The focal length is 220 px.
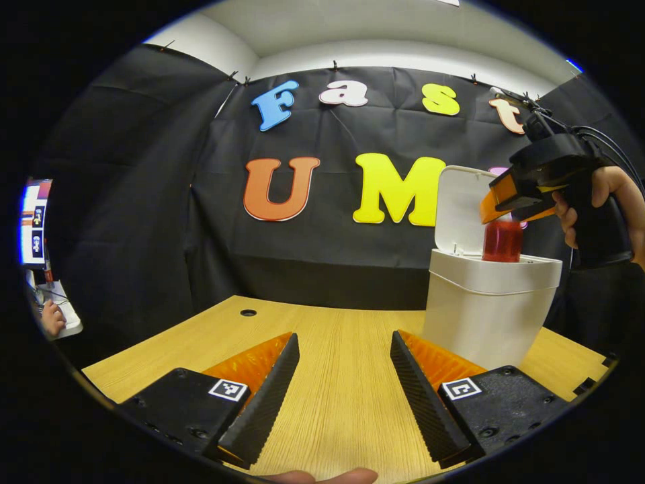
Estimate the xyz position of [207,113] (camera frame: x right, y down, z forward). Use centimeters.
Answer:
(-54.4, -66.0, 70.6)

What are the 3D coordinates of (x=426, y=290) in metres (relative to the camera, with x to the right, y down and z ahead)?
(0.350, 0.186, 0.653)

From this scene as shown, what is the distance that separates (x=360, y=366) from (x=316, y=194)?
0.617m

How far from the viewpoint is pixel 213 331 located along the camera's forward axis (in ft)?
1.406

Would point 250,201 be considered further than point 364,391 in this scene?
Yes

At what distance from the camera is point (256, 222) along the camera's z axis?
0.758 meters

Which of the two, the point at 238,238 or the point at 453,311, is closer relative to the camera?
the point at 453,311

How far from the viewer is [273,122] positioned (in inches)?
30.13

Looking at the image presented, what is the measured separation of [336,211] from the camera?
732 mm

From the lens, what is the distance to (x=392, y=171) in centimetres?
69.2

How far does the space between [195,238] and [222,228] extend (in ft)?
0.445

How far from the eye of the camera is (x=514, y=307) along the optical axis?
0.170 m

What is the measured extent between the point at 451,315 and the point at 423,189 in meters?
0.565

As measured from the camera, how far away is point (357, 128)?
28.47 inches

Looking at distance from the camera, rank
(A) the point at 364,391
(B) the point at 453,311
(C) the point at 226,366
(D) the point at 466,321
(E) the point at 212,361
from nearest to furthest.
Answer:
1. (C) the point at 226,366
2. (D) the point at 466,321
3. (B) the point at 453,311
4. (A) the point at 364,391
5. (E) the point at 212,361

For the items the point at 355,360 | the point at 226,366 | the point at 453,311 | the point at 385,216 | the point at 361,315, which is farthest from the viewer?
the point at 385,216

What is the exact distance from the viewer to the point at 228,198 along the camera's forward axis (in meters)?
0.761

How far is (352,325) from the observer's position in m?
0.537

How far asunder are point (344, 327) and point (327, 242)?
1.058 ft

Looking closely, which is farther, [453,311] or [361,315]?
[361,315]

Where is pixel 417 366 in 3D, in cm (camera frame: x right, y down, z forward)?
(4.8, 7.5, 8.8)

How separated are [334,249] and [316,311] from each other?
0.783 feet

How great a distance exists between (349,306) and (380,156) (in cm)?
61.7
